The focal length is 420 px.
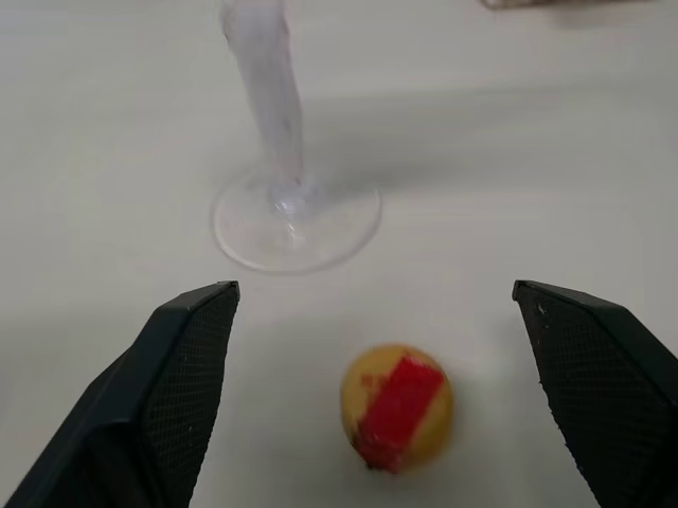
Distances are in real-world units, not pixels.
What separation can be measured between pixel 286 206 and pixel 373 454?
0.114m

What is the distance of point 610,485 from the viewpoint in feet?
0.220

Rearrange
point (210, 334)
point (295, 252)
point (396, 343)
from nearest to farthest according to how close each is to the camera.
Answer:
1. point (210, 334)
2. point (396, 343)
3. point (295, 252)

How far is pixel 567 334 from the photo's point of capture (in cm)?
8.0

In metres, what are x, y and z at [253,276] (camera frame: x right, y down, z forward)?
(-0.031, 0.008, 0.161)

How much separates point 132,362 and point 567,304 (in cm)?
7.9

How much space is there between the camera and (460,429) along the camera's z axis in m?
0.107

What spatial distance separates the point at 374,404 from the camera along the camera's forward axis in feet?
0.338

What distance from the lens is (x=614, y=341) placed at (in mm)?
68

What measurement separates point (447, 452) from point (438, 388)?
0.016 meters

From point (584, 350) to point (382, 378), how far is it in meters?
0.048

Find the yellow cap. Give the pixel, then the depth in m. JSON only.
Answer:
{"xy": [398, 406], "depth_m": 0.102}

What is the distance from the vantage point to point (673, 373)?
61mm

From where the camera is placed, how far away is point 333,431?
108mm

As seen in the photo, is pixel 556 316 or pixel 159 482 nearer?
pixel 159 482

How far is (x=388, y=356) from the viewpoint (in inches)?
4.40

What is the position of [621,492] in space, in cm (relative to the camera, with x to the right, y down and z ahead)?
(4.6, 3.8, 6.5)

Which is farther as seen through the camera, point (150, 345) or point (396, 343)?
point (396, 343)
